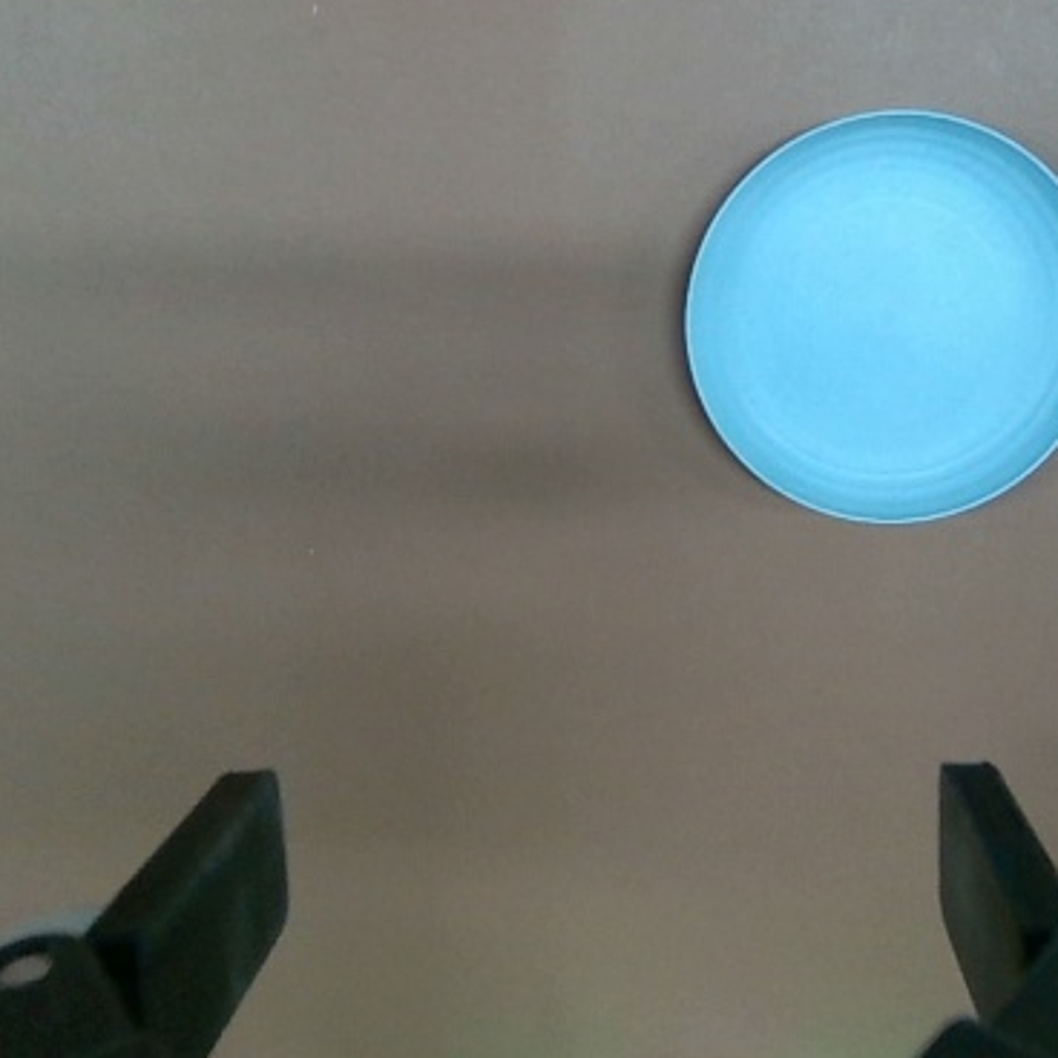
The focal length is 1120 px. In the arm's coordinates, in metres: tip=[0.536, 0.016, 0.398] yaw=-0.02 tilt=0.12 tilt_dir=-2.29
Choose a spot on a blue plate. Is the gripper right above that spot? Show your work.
Blue plate: at (895, 291)
Where the gripper would land: (719, 330)
Offset right in the picture ≈ 0.087 m
Offset up in the picture ≈ 0.018 m
Picture right, in the arm's axes = (cos(yaw), sin(yaw)) = (cos(-0.02), sin(-0.02)) = (1.000, -0.020)
Picture up, in the arm's axes = (-sin(yaw), cos(yaw)) = (0.020, 1.000)
Move = offset right × picture right + offset up × picture up = 0.087 × (1.000, -0.020) + 0.018 × (0.020, 1.000) = (0.087, 0.016) m
New position = tip + move = (0.536, 0.016) + (0.087, 0.016) = (0.623, 0.032) m
Length of the move = √(0.087² + 0.016²) = 0.088 m
Lined up (within 0.02 m)? 0.088 ≥ 0.02, so no
